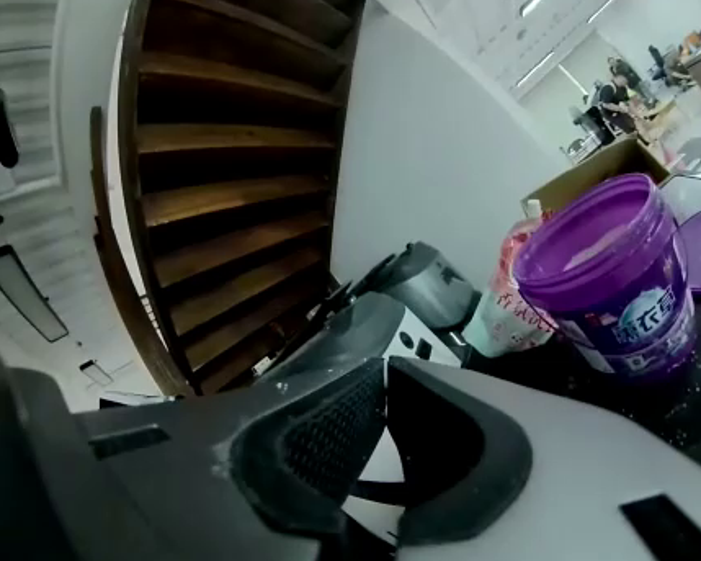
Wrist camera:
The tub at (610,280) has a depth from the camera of 0.123 m.
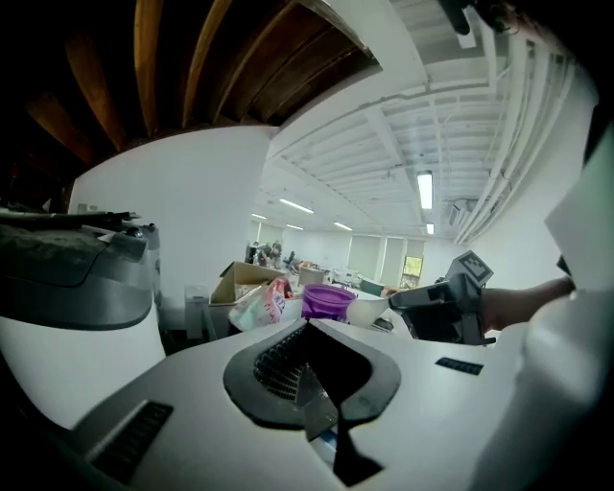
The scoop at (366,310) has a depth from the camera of 0.216 m.
